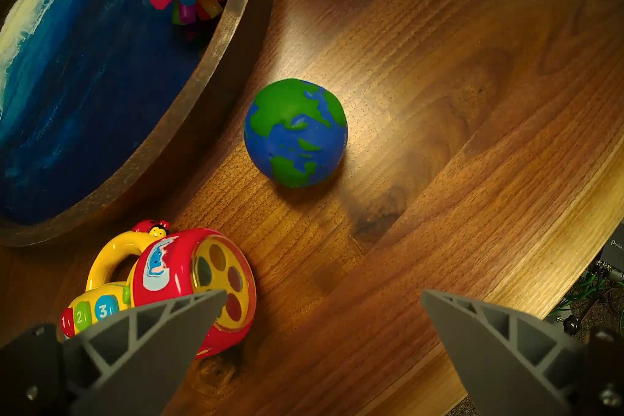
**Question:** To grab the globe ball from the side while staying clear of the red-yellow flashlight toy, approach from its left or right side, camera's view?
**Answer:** right

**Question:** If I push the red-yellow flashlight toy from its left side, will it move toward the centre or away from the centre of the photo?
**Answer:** toward the centre

